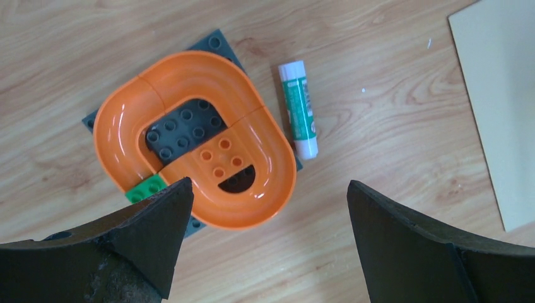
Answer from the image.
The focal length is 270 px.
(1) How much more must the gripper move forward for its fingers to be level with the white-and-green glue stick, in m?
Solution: I'd say 0.077 m.
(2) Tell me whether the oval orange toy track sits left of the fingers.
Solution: Yes.
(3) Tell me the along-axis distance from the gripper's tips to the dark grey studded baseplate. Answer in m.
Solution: 0.066 m forward.
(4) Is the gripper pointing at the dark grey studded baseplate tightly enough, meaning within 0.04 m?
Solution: No.
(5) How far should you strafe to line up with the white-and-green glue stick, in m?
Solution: Close to 0.022 m right.
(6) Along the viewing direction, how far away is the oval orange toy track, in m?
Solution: It's roughly 0.192 m from the lens.
